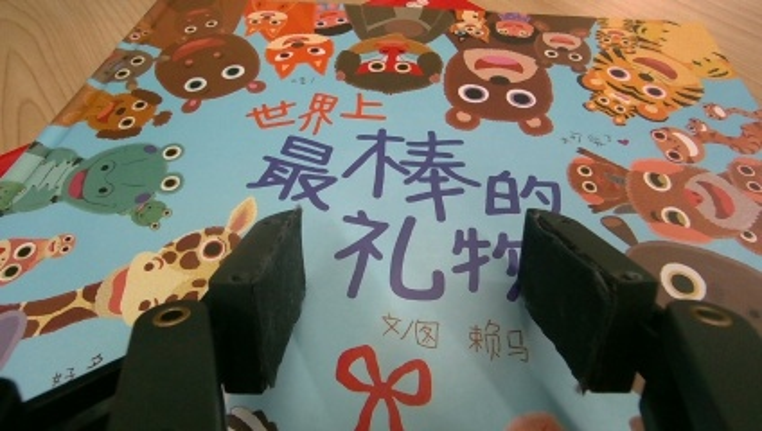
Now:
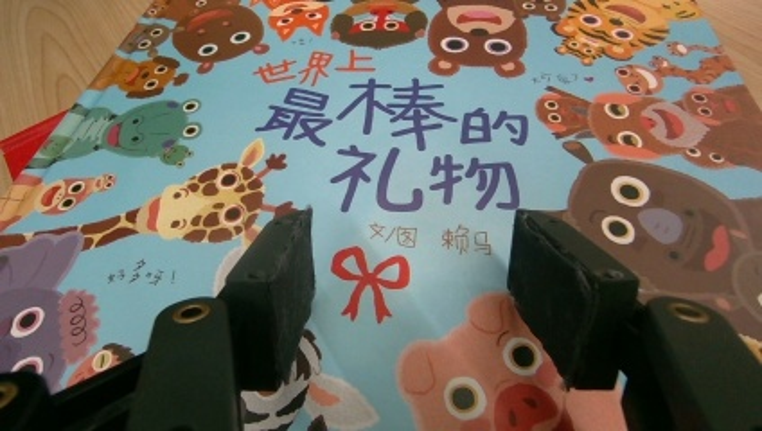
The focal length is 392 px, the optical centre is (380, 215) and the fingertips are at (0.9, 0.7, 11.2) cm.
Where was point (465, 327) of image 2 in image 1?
out of view
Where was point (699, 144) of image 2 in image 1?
[754, 226]
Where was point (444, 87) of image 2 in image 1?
[464, 143]
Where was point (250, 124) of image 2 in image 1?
[241, 179]
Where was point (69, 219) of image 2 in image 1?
[11, 294]
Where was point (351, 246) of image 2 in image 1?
[360, 345]
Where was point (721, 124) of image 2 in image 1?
out of view
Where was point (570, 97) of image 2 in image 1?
[605, 163]
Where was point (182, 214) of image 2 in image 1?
[153, 293]
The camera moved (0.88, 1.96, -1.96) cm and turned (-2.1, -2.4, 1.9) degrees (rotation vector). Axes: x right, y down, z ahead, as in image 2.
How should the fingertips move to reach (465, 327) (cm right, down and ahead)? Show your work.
Same point in image 1: out of view, so can't triangulate
Depth ≈ 10.4 cm
Right of the camera = (x − centre x) × depth / focal length = (465 − 380) × 10.4 / 392 = 2.3 cm
Down from the camera = (y − centre y) × depth / focal length = (327 − 215) × 10.4 / 392 = 3.0 cm
From the fingertips = (right, down, depth) − fingertips = (2.3, 3.0, 10.4) − (0.9, 0.7, 11.2) = (1.4, 2.3, -0.8) cm
If I closed now, would that point be between the fingertips? no
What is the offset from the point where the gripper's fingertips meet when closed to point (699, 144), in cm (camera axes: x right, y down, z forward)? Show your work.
Same point in image 1: (754, 226)
Lens distortion: small
Without the rotation = (754, 226) rotated by (2.1, 2.4, -1.9) degrees = (787, 199)
Parallax in x = 787 − 699 = 88 px
Pixels from centre = 787 − 380 = 407 px
Depth = (focal length × move right − pixels from centre × move ahead) / parallax = (392 × 0.88 − 407 × (-1.96)) / 88 = (344.96 − (-797.72)) / 88 = 1142.68 / 88 = 13.0 cm
Right of the camera = (x − centre x) × depth / focal length = (699 − 380) × 13.0 / 392 = 10.6 cm
Down from the camera = (y − centre y) × depth / focal length = (144 − 215) × 13.0 / 392 = -2.4 cm
From the fingertips = (right, down, depth) − fingertips = (10.6, -2.4, 13.0) − (0.9, 0.7, 11.2) = (9.7, -3.1, 1.8) cm
If I closed now, would that point be between the fingertips? no
